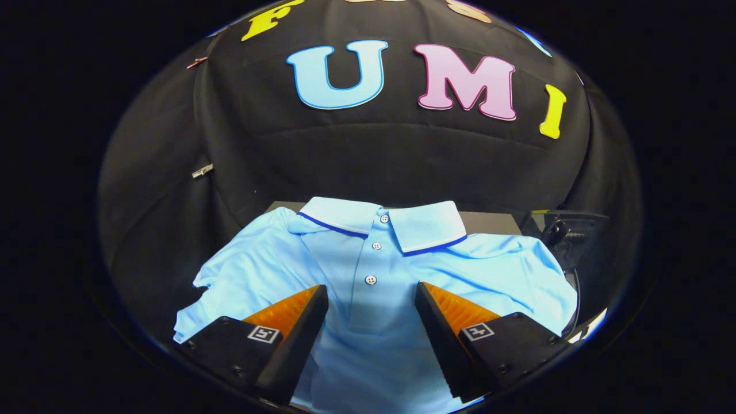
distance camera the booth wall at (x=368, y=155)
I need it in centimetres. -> 62.3 centimetres
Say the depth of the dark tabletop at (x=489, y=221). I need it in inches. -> 8.7 inches
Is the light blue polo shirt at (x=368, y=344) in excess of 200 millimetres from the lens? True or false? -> false
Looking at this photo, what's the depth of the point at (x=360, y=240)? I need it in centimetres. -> 19.5 centimetres
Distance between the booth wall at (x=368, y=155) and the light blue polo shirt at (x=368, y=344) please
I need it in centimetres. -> 62.2 centimetres
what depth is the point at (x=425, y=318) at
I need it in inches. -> 4.2 inches
